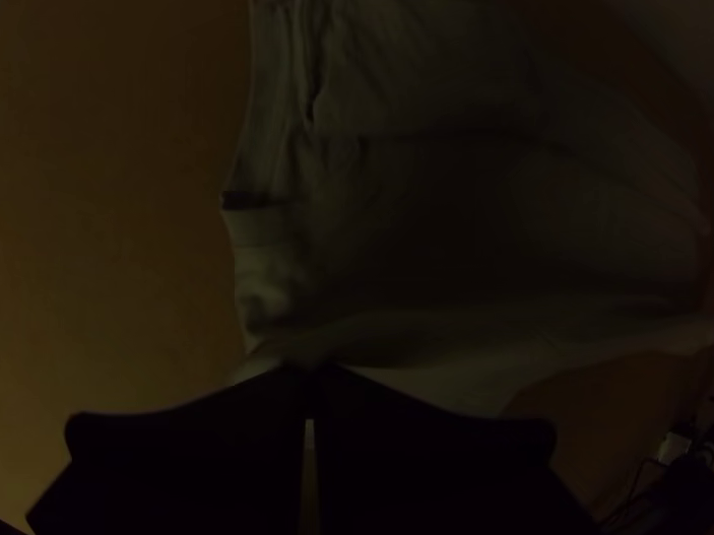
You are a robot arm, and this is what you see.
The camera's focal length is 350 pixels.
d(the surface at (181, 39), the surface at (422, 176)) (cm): 19.0
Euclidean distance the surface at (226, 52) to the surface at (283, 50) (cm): 4.0
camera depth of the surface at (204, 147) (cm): 18.9
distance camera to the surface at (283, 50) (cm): 19.1
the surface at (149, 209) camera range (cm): 18.1
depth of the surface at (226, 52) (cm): 19.2
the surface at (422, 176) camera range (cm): 19.3
